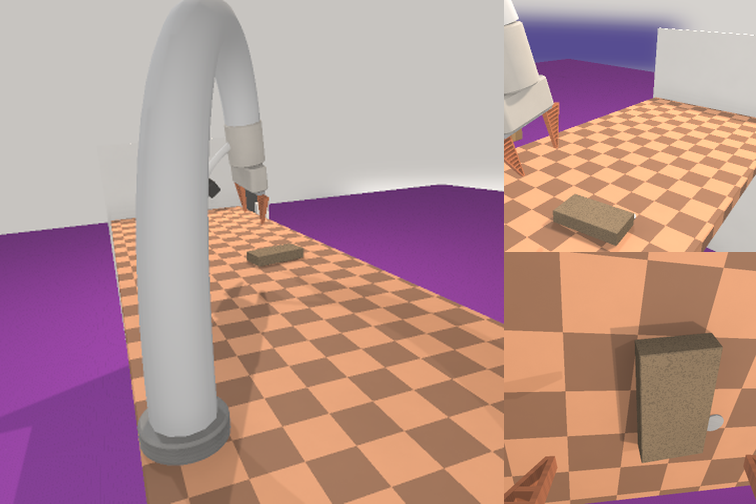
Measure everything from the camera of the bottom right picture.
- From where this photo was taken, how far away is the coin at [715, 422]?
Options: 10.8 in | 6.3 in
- 10.8 in
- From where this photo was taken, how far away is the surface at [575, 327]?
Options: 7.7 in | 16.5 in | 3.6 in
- 7.7 in
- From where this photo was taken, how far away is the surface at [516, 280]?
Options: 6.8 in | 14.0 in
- 6.8 in
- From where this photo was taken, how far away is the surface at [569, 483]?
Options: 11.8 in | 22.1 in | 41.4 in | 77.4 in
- 11.8 in
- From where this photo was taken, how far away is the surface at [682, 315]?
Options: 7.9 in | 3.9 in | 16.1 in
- 7.9 in
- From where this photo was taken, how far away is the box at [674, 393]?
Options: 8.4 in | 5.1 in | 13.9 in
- 8.4 in
